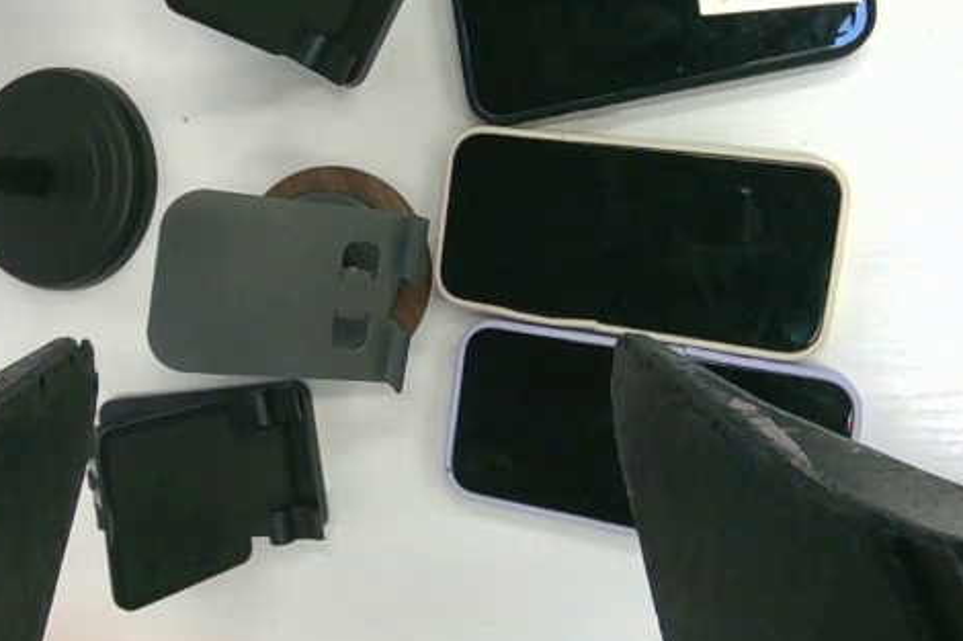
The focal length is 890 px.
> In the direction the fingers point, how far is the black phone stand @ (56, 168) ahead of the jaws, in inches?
The black phone stand @ (56, 168): 8.9 in.
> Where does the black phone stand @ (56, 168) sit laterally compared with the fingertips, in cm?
Approximately 14.7 cm to the left.
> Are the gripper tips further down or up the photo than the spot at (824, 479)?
The gripper tips are further up in the photo.
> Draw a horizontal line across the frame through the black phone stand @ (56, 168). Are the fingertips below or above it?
The fingertips appear below the black phone stand @ (56, 168) in the frame.
